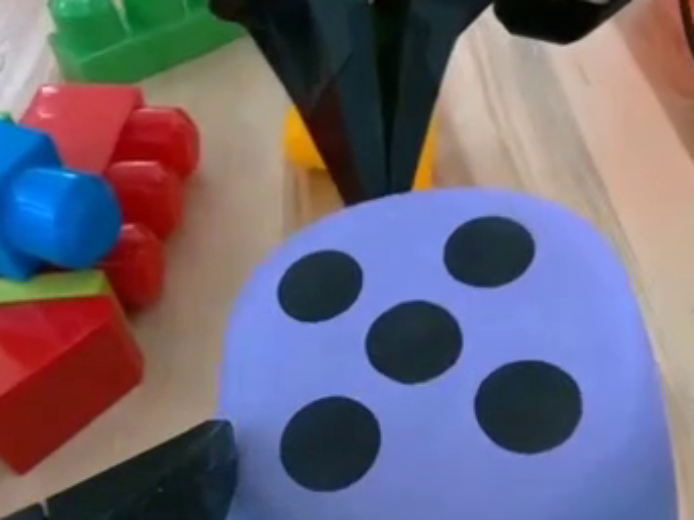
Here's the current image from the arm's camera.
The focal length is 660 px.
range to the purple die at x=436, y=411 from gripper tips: 1 cm
